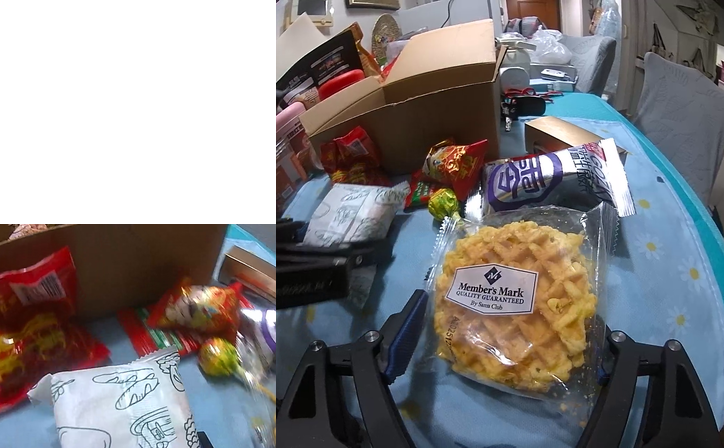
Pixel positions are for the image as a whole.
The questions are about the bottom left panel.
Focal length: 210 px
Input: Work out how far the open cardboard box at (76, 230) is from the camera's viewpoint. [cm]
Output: 10.1 cm
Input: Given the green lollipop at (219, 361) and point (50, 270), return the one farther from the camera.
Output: The green lollipop at (219, 361)
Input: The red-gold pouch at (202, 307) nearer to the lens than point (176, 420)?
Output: No
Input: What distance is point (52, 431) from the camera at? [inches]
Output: 4.4 in
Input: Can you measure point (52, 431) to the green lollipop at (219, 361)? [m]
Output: 0.114 m
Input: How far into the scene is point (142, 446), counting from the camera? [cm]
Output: 7.3 cm
